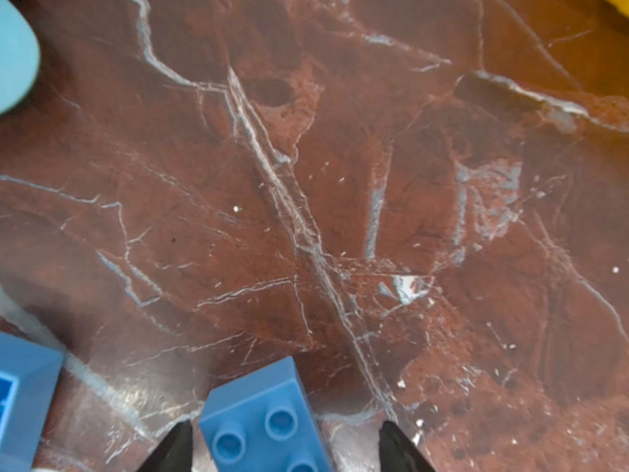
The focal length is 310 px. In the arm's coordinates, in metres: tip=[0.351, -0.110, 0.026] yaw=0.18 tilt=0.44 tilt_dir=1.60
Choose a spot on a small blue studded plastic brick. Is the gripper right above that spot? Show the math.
Small blue studded plastic brick: pixel (275, 467)
Where the gripper would land: (284, 439)
Offset right in the picture ~ -0.003 m
Offset up in the picture ~ -0.006 m
Picture right, in the arm's axes = (cos(yaw), sin(yaw)) = (cos(0.18), sin(0.18)) = (0.984, 0.179)
Picture up, in the arm's axes = (-sin(yaw), cos(yaw)) = (-0.179, 0.984)
Move = offset right * picture right + offset up * picture up = -0.003 * (0.984, 0.179) + (-0.006) * (-0.179, 0.984) = (-0.002, -0.006) m
New position = tip + move = (0.351, -0.110) + (-0.002, -0.006) = (0.349, -0.116) m
Distance to move = sqrt((-0.002)**2 + (-0.006)**2) = 0.006 m
Lined up (within 0.02 m)? 0.006 < 0.02, so yes
